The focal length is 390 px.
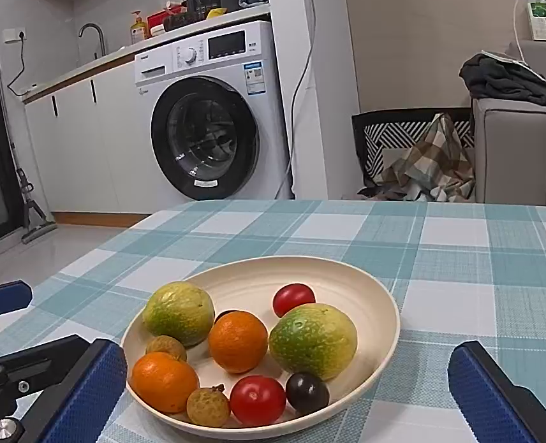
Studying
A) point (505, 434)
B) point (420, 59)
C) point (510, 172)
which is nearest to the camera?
point (505, 434)

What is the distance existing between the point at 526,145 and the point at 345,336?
0.840 metres

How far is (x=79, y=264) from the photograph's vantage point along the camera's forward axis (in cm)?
47.8

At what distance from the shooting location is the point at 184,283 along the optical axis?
0.282 meters

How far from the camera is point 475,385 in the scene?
8.7cm

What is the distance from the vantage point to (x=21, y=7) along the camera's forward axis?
6.035ft

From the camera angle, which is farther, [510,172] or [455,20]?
[455,20]

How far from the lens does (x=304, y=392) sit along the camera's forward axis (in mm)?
194

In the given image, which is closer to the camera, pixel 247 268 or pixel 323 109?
pixel 247 268

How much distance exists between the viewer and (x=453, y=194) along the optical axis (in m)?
1.356

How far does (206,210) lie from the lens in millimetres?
600

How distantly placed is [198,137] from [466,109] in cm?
112.9

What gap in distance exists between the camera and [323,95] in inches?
50.54

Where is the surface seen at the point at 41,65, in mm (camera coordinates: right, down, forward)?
(-1514, -1028, 2075)

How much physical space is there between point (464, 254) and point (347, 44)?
4.636ft

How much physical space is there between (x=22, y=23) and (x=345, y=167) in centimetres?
220.1

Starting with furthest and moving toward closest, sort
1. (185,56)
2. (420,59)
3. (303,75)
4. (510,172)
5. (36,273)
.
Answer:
(36,273) → (420,59) → (185,56) → (303,75) → (510,172)

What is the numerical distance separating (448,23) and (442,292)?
1494mm

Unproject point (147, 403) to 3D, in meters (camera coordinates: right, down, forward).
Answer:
(-0.075, 0.106, 0.204)

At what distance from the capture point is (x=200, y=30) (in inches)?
52.03

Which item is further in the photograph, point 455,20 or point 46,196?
point 46,196

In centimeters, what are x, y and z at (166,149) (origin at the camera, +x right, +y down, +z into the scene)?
(-41.4, -28.2, 147.1)

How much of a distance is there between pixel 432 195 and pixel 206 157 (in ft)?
2.977
